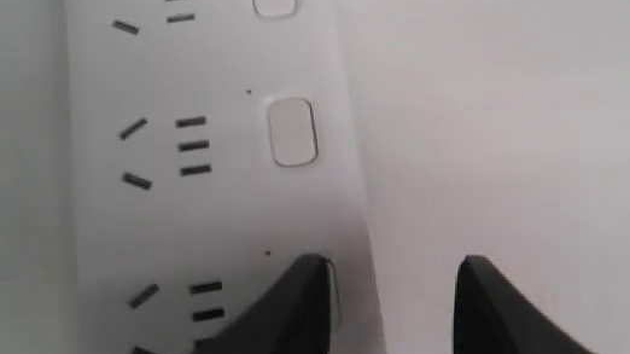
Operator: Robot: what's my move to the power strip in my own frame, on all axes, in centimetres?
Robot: 4.5 cm to the left / 1.8 cm up / 4.3 cm forward.
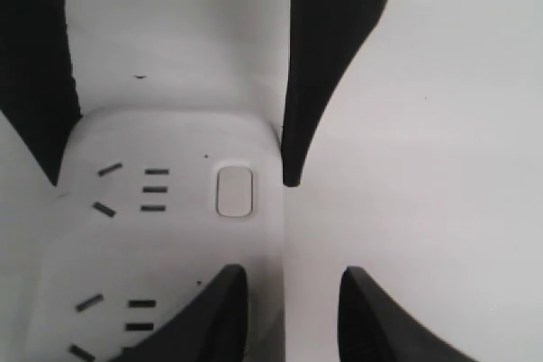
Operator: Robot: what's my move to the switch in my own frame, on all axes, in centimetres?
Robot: 1.8 cm to the left / 2.7 cm up / 4.0 cm forward.
